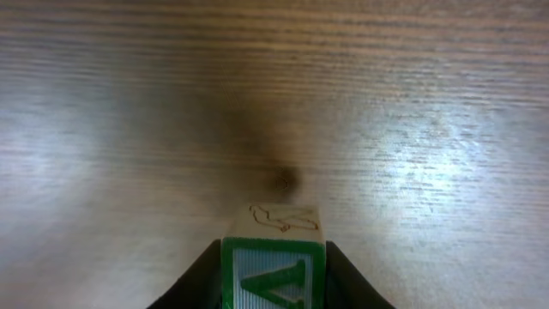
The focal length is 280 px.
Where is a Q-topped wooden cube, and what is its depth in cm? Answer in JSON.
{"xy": [273, 245], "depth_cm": 7.5}
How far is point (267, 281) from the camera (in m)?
0.077
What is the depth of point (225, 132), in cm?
10.2
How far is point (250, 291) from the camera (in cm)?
7.8
